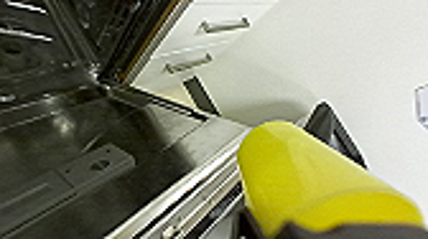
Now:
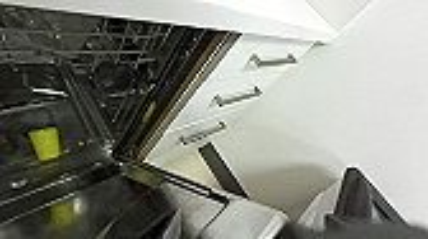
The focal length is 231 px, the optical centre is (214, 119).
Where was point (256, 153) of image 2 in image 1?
[239, 88]
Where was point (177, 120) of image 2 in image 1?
[163, 45]
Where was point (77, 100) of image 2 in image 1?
[57, 19]
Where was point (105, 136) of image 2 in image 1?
[90, 59]
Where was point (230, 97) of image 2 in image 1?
[217, 26]
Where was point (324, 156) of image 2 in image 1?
[301, 92]
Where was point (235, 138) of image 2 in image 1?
[220, 72]
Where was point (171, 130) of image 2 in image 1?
[158, 56]
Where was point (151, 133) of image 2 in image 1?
[138, 55]
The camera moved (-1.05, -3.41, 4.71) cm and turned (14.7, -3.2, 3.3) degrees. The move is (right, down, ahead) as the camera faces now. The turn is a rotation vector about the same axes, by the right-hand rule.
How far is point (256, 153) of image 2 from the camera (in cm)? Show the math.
Match in image 1: (239, 88)
Lens distortion: small
Corrected for the turn = (239, 88) rotated by (-14.7, 3.2, -3.3) degrees = (252, 146)
Parallax in y = 146 − 153 = -7 px, too small to triangulate
Depth ≈ 113.9 cm
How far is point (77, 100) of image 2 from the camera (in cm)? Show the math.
Match in image 1: (57, 19)
Lens distortion: small
Corrected for the turn = (57, 19) rotated by (-14.7, 3.2, -3.3) degrees = (81, 93)
Parallax in y = 93 − 100 = -7 px, too small to triangulate
Depth ≈ 83.4 cm
